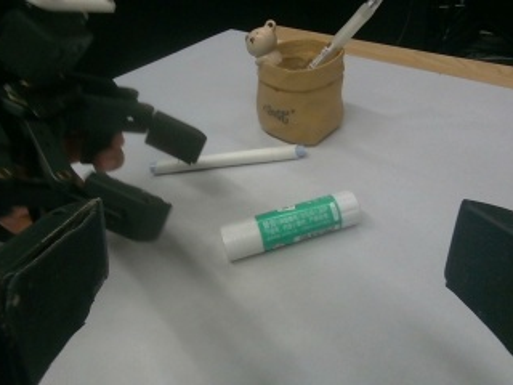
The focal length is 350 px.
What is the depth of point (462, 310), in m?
0.192
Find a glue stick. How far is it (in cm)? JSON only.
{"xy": [303, 220], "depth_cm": 23.3}
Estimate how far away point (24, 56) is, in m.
0.182
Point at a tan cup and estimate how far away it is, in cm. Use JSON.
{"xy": [300, 108], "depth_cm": 30.6}
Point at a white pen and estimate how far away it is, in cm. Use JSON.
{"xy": [284, 153], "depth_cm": 31.6}
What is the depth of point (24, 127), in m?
0.175
